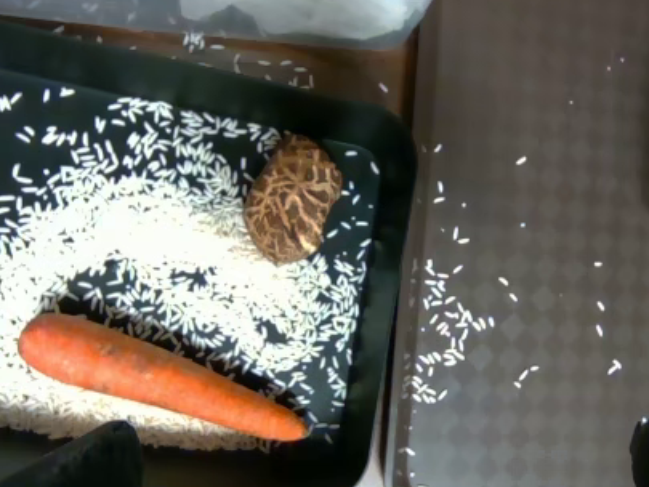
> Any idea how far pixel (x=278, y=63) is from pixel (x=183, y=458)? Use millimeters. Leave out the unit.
208
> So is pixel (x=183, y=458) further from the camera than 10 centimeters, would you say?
Yes.
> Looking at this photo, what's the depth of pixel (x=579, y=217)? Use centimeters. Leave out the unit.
29
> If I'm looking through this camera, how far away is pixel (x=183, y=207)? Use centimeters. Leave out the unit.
27
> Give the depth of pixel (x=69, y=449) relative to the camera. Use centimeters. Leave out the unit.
8
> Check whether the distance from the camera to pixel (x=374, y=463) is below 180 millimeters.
No.
